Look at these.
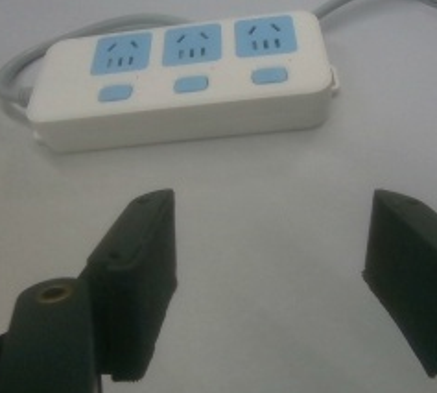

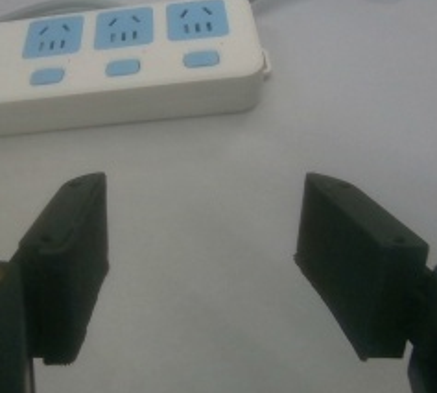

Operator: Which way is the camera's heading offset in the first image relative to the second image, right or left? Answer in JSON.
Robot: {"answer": "left"}
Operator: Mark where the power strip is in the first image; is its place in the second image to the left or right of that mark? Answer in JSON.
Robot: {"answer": "left"}
